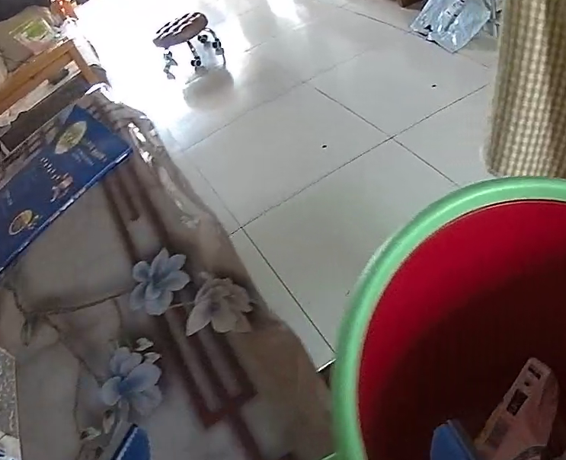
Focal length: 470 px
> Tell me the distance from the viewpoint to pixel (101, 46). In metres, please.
3.39 metres
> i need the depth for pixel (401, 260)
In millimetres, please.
242 millimetres
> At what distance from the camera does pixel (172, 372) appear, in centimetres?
31 centimetres
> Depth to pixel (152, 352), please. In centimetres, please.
32 centimetres
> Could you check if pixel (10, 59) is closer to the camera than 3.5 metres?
yes
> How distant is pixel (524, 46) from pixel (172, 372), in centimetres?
47 centimetres
